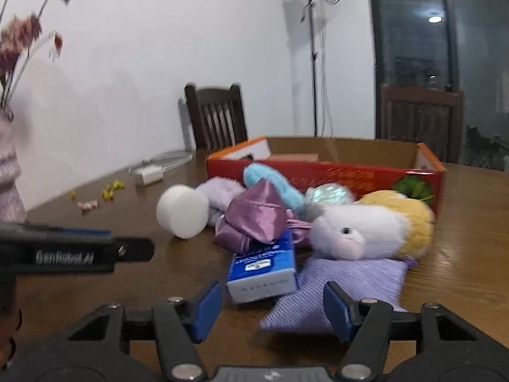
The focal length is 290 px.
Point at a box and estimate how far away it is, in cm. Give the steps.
Location: (264, 272)
Endpoints: (228, 274), (294, 259)
Span in the image = √((294 − 228)² + (274 − 259)²) = 68 px
Physical span ≈ 5.1 cm
Distance from the camera = focal length × physical span ÷ span in the image = 290 × 5.1 ÷ 68 = 21.8 cm
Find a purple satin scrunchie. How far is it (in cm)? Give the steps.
Location: (257, 215)
Endpoints: (237, 253), (285, 208)
Span in the image = √((285 − 237)² + (253 − 208)²) = 66 px
Physical span ≈ 5.4 cm
Distance from the camera = focal length × physical span ÷ span in the image = 290 × 5.4 ÷ 66 = 23.7 cm
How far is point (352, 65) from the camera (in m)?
1.73
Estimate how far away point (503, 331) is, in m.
0.16
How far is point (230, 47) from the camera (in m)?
1.19
